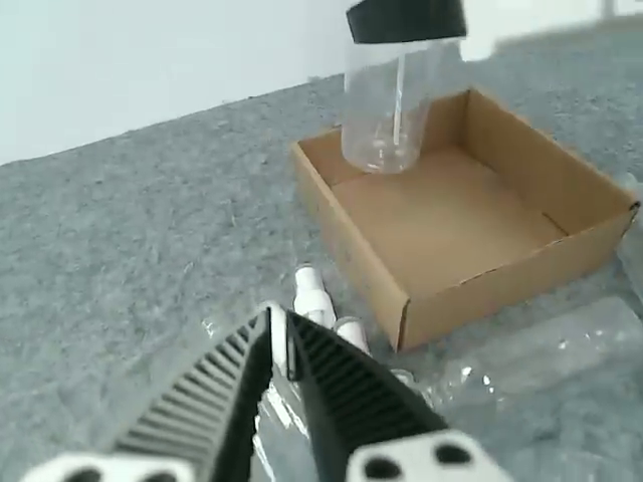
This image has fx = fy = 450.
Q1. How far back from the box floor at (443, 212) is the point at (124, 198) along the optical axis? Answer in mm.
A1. 62

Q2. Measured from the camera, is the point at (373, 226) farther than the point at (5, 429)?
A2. yes

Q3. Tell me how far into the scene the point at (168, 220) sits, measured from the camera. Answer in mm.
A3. 390

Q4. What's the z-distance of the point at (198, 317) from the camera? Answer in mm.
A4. 310

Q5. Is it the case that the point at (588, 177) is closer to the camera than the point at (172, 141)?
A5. yes

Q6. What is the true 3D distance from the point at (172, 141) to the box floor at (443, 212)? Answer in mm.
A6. 302

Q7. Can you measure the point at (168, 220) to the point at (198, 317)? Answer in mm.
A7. 118

